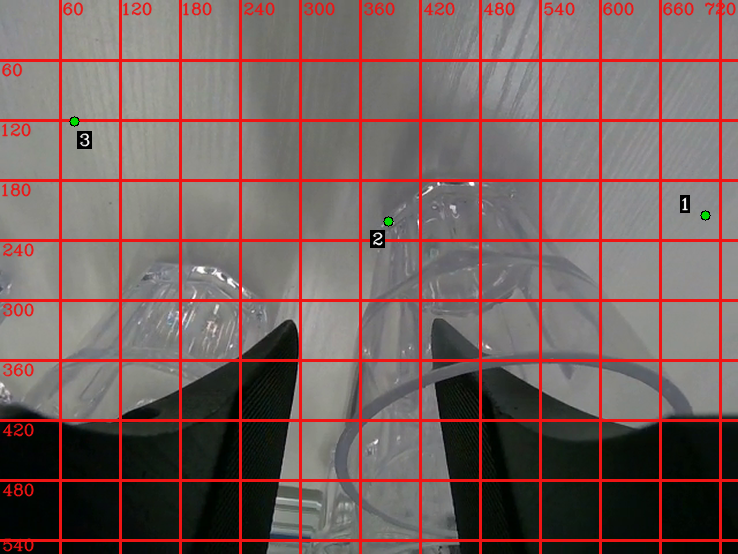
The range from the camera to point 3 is 14.4 centimetres.
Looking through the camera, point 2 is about 16.7 centimetres away.
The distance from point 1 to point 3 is 22.2 centimetres.
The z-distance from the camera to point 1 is 16.5 centimetres.
